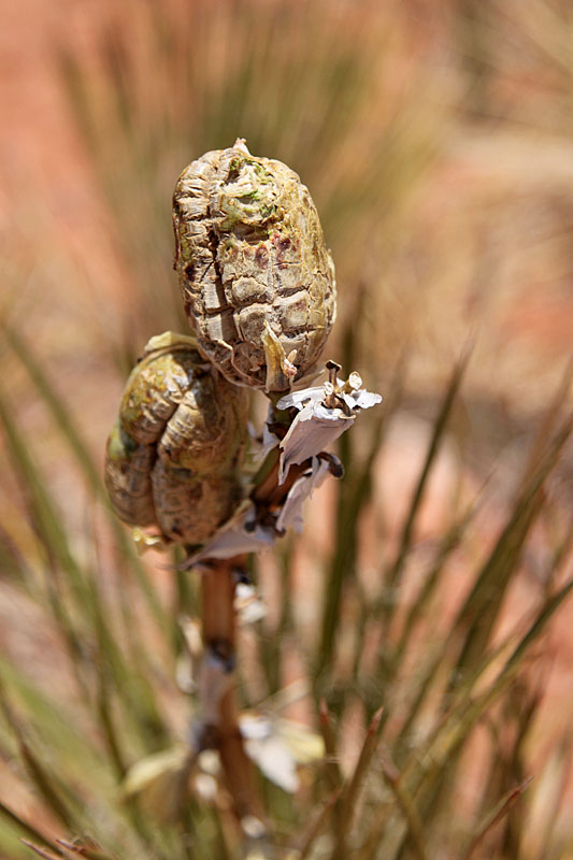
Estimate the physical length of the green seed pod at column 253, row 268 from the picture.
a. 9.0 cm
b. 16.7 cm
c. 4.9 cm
c.
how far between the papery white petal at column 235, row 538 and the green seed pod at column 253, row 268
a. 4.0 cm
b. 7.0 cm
b.
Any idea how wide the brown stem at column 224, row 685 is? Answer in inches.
0.3 in
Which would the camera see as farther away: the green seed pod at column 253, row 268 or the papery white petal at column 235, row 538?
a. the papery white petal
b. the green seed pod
a.
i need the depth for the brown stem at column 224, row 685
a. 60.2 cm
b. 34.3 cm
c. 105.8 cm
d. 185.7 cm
b.
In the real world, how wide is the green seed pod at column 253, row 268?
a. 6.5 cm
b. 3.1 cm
b.
